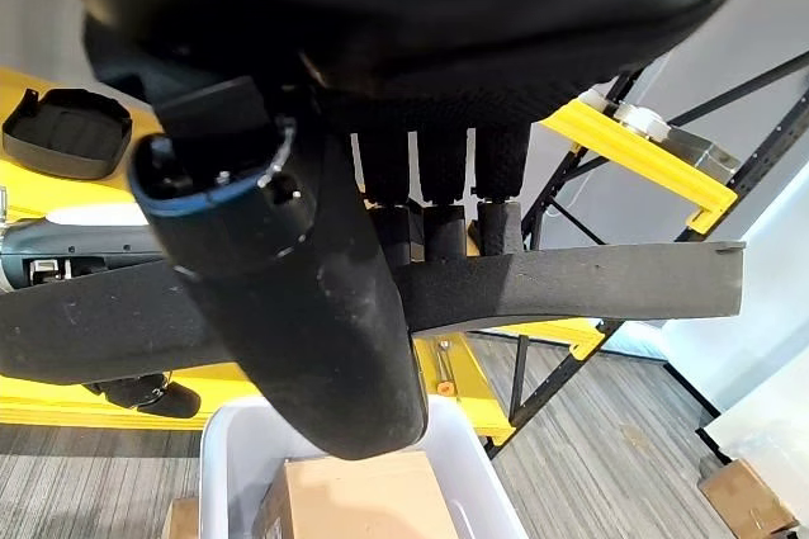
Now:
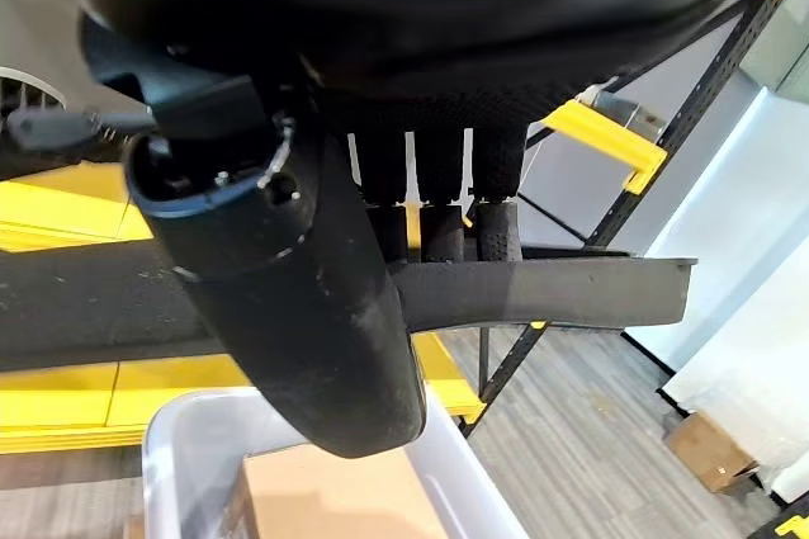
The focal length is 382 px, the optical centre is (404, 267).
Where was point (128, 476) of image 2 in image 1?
[172, 458]
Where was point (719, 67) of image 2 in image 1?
[805, 109]
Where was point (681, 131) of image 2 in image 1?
[755, 173]
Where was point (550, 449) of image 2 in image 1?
[578, 480]
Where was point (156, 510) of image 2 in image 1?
[209, 503]
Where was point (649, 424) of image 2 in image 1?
[685, 466]
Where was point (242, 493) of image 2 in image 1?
[281, 495]
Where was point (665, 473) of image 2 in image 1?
[697, 520]
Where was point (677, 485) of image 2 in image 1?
[709, 533]
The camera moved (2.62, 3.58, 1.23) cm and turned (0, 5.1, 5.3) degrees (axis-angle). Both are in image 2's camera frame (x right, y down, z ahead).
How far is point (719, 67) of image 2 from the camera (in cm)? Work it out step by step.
In image 1: (805, 109)
Lens distortion: small
Without the rotation = (805, 109) rotated by (0, -5.1, -5.3) degrees = (725, 90)
Parallax in y = 90 - 67 = 23 px
Pixels from centre = 90 - 267 = -177 px
Depth = (focal length × move down - pixels from centre × move ahead) / parallax = (382 × 3.58 - (-177) × 1.23) / 23 = (1367.56 - (-217.71)) / 23 = 1585.27 / 23 = 68.9 cm
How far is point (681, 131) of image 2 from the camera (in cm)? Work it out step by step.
In image 1: (755, 173)
Lens distortion: small
Without the rotation = (755, 173) rotated by (0, -5.1, -5.3) degrees = (688, 151)
Parallax in y = 151 - 131 = 20 px
Pixels from centre = 151 - 267 = -116 px
Depth = (focal length × move down - pixels from centre × move ahead) / parallax = (382 × 3.58 - (-116) × 1.23) / 20 = (1367.56 - (-142.68)) / 20 = 1510.24 / 20 = 75.5 cm
